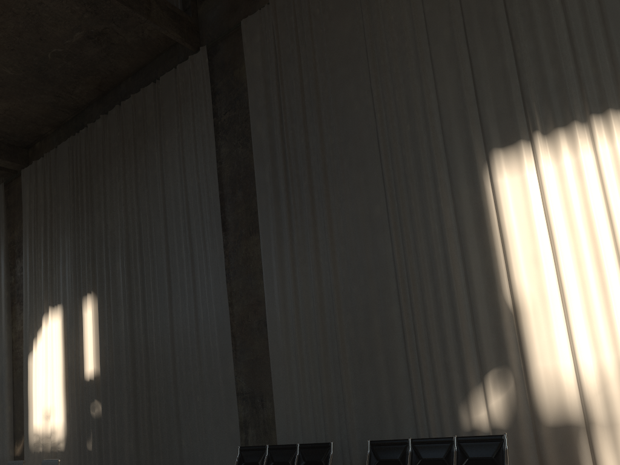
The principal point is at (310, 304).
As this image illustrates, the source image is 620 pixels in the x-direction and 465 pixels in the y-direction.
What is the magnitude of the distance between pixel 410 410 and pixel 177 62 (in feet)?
29.5

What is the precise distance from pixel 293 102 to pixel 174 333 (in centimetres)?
499

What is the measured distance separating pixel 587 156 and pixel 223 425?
7.15 m

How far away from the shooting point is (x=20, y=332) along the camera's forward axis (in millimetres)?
14846

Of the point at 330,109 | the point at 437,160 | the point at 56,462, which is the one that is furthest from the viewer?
the point at 330,109

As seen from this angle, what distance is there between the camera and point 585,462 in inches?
244

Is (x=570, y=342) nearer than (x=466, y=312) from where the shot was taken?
Yes

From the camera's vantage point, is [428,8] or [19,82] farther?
[19,82]

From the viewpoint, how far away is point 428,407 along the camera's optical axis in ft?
24.0

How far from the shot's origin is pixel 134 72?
1248 cm

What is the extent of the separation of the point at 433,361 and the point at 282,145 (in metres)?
4.61

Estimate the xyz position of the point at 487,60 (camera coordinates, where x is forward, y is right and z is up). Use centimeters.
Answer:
(726, 242, 333)

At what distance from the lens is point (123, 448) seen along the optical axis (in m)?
11.4

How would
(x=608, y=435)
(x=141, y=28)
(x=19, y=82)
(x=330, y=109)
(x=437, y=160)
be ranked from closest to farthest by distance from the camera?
(x=608, y=435) < (x=437, y=160) < (x=330, y=109) < (x=141, y=28) < (x=19, y=82)

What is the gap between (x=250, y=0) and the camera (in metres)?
10.3

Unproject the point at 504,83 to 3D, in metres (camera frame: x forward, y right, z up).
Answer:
(7.09, 2.58, 2.94)

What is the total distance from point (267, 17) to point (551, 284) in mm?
7035

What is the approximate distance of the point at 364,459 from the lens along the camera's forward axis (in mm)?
7910

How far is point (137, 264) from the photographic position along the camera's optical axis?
11.6m

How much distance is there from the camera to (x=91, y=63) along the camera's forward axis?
12.0m

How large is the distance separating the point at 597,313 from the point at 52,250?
12714 millimetres

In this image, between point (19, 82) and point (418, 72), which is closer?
point (418, 72)

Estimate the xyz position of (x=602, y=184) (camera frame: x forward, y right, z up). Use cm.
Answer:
(630, 346, 141)
